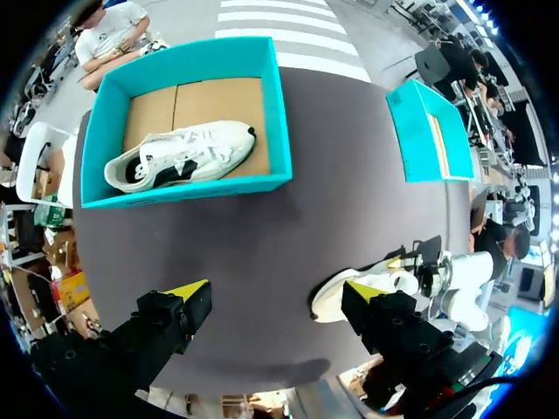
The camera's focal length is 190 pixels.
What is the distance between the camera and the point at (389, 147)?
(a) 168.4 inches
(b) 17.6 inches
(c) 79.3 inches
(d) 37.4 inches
b

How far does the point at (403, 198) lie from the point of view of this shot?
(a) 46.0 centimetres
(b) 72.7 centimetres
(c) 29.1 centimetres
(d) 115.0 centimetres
a

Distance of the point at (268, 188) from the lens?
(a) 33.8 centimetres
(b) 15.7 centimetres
a

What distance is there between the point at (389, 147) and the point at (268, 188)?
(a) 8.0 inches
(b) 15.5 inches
b

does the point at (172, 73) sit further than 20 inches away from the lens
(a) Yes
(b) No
b

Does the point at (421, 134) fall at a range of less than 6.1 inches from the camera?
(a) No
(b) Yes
a

